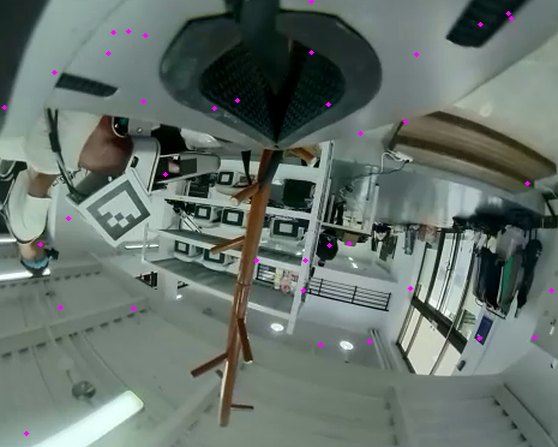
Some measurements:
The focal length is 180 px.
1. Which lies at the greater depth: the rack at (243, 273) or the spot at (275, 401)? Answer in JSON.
{"estimate": "spot at (275, 401)"}
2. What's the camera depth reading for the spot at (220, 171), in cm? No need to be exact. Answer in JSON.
{"estimate_cm": 187}
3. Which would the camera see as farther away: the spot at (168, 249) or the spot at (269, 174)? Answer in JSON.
{"estimate": "spot at (168, 249)"}
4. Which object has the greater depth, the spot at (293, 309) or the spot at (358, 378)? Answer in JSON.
{"estimate": "spot at (358, 378)"}
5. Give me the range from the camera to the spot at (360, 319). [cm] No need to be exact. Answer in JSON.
{"estimate_cm": 652}
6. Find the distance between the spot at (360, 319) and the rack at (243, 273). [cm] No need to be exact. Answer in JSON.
{"estimate_cm": 808}
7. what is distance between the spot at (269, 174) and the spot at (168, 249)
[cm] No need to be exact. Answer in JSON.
{"estimate_cm": 257}
